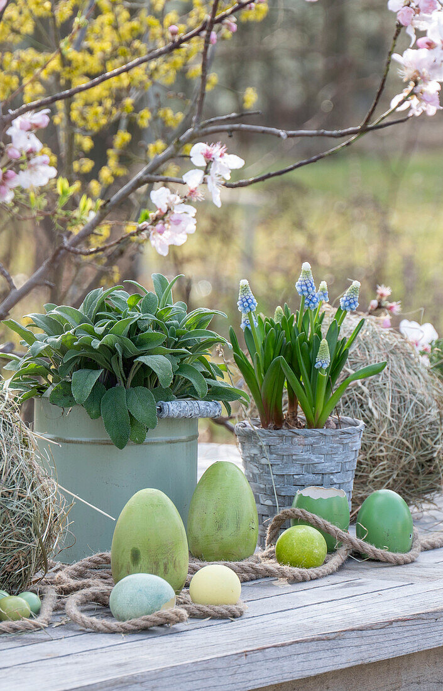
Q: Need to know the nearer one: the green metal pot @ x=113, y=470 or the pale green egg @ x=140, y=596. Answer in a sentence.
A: Between the green metal pot @ x=113, y=470 and the pale green egg @ x=140, y=596, the one closer to the camera is the pale green egg.
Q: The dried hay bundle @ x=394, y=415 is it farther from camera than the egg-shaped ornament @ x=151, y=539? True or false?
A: true
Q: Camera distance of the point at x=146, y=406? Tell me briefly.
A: The point at x=146, y=406 is at a depth of 97.2 centimetres.
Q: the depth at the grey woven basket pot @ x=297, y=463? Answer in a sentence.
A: Measured from the camera, the grey woven basket pot @ x=297, y=463 is 106.7 centimetres away.
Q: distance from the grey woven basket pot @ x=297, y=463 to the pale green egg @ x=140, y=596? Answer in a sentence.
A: The pale green egg @ x=140, y=596 lies at a distance from the grey woven basket pot @ x=297, y=463 of about 25.9 centimetres.
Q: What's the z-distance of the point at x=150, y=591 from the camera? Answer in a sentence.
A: Looking through the camera, the point at x=150, y=591 is about 86.2 centimetres away.
